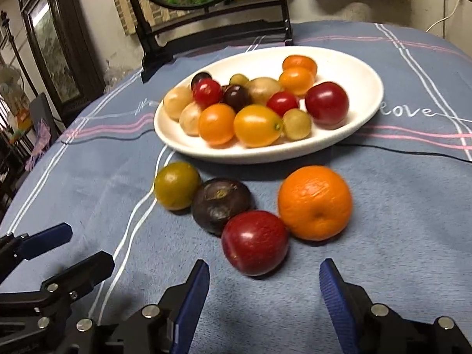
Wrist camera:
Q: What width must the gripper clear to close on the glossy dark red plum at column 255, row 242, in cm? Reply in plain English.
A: Approximately 3.8 centimetres.
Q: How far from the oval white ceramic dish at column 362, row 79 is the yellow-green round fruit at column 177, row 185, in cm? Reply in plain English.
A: Looks like 22.7 centimetres.
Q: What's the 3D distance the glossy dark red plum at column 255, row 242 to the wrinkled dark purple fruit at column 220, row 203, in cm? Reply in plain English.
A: Around 4.6 centimetres.
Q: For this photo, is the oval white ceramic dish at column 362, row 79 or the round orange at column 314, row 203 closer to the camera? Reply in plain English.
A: The round orange sits closer.
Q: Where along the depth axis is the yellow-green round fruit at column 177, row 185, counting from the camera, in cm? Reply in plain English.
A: Looks like 16.8 centimetres.
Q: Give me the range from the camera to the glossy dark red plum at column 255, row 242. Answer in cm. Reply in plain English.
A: 12.4 centimetres.
